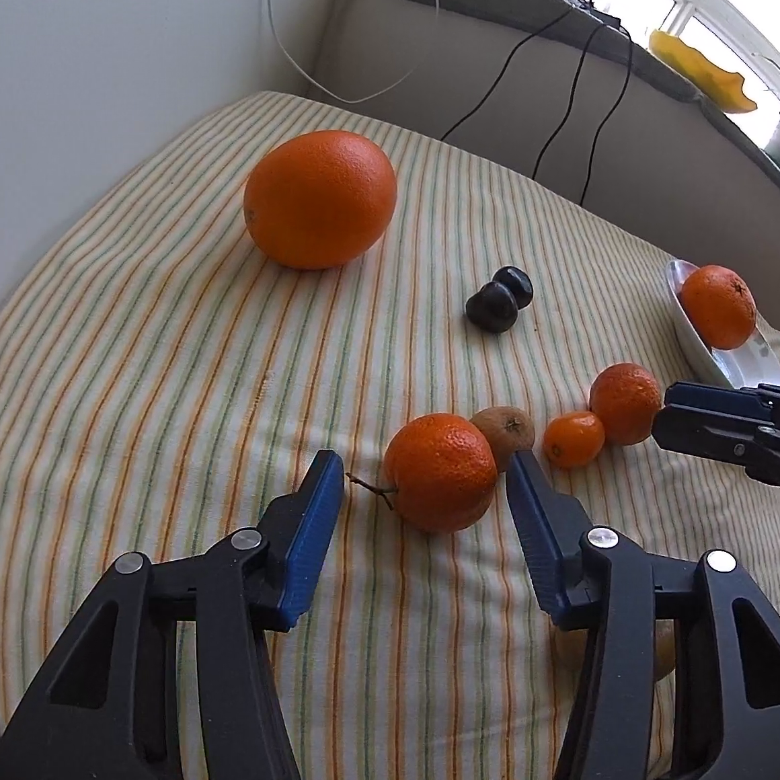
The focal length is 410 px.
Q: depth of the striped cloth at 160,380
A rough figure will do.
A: About 13 cm from the camera.
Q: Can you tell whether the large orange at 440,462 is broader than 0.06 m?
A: no
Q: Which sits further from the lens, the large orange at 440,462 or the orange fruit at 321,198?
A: The orange fruit, I'd say.
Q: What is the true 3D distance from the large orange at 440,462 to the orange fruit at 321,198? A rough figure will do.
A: Best guess: 11 cm.
